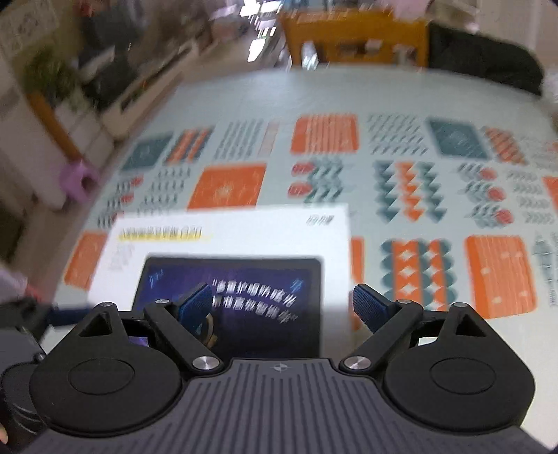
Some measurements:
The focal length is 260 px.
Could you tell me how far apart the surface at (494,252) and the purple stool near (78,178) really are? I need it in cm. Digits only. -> 245.0
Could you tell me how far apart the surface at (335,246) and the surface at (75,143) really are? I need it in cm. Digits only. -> 240.5
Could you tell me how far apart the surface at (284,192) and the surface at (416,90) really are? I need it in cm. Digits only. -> 38.3
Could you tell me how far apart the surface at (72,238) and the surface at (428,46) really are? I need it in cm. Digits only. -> 232.4
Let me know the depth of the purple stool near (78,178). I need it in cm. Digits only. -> 164.2
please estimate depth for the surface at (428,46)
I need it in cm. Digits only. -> 50.9
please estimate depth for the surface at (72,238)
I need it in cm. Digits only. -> 149.4
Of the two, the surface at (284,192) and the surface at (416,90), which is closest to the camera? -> surface at (284,192)
